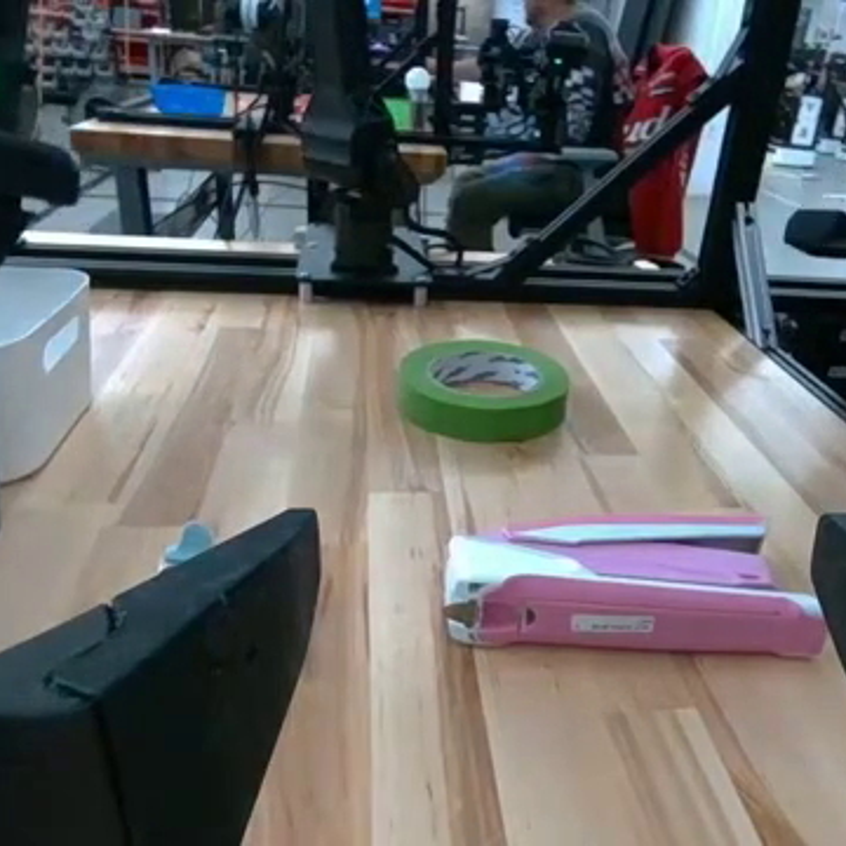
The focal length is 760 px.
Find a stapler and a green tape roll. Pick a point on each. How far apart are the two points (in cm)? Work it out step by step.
Stapler: at (614, 583), depth ≈ 33.2 cm
Green tape roll: at (452, 365), depth ≈ 56.2 cm
Offset in the image plane ≈ 14.4 cm
Depth offset = 56.2 - 33.2 = 23.0 cm
Straight-line distance = √(offset in the image plane² + depth offset²) = √(14.4² + 23.0²) = 27.1 cm
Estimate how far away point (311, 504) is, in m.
0.423
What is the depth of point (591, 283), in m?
0.793
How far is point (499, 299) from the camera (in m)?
0.781
